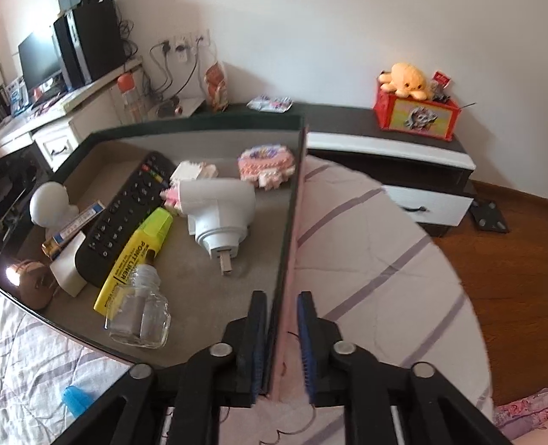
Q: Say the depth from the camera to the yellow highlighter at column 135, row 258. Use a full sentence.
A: Along the camera's viewing axis, the yellow highlighter at column 135, row 258 is 0.185m out.
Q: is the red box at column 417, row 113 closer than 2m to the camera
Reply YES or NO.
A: YES.
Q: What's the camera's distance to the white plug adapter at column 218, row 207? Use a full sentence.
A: The white plug adapter at column 218, row 207 sits 0.178m from the camera.
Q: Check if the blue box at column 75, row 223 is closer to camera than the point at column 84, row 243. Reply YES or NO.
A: NO.
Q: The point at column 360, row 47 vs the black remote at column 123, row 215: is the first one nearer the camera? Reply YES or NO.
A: NO.
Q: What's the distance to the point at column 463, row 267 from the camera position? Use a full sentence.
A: The range from the camera to the point at column 463, row 267 is 0.942m.
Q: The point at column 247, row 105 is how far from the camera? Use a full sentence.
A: Looking through the camera, the point at column 247, row 105 is about 1.098m away.
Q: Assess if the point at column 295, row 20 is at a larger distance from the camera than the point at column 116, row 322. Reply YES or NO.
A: YES.
